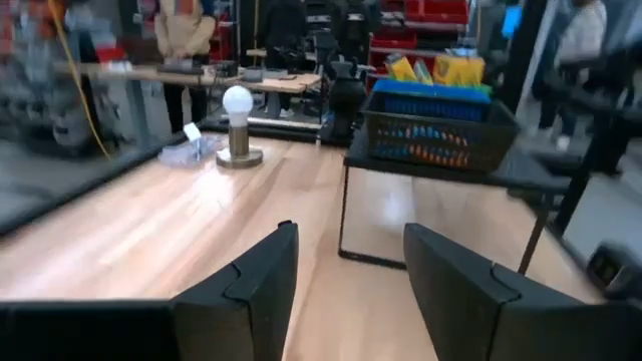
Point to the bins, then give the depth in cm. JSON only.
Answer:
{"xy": [431, 120], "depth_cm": 32.7}

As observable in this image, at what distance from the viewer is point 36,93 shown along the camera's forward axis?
7.728ft

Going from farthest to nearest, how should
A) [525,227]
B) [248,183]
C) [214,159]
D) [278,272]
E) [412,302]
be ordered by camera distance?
[214,159], [248,183], [525,227], [412,302], [278,272]

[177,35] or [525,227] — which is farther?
[177,35]

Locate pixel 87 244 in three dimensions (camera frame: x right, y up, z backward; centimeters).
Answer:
(-29.9, -7.7, -40.7)

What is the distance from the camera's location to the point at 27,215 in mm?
437

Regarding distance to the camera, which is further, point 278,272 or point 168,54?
point 168,54

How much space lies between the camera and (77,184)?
0.52 metres

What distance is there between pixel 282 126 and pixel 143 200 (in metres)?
0.45

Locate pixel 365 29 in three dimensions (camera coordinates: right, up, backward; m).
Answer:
(0.076, 0.279, -0.588)

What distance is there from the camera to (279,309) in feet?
0.26

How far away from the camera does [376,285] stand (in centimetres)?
36.8

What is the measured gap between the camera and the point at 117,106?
3030 mm

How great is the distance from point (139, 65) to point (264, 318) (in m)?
2.82

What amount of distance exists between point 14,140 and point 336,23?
3.34m

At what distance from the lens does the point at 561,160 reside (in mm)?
797

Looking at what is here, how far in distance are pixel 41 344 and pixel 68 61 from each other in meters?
2.89

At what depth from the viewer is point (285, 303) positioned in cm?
8.8
